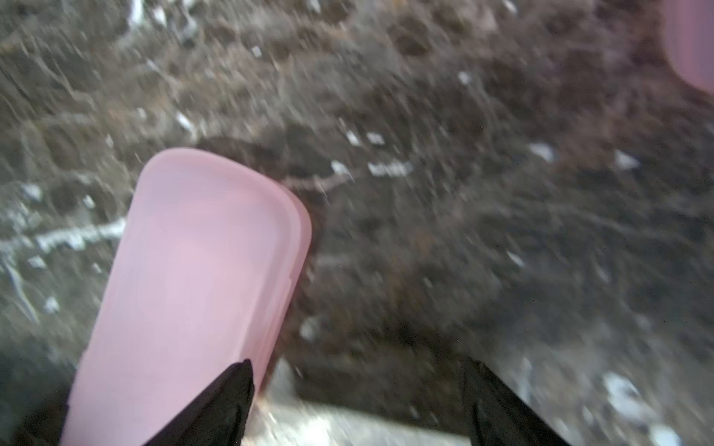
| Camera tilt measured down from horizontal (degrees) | 82° |
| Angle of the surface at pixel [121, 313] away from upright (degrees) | 90° |
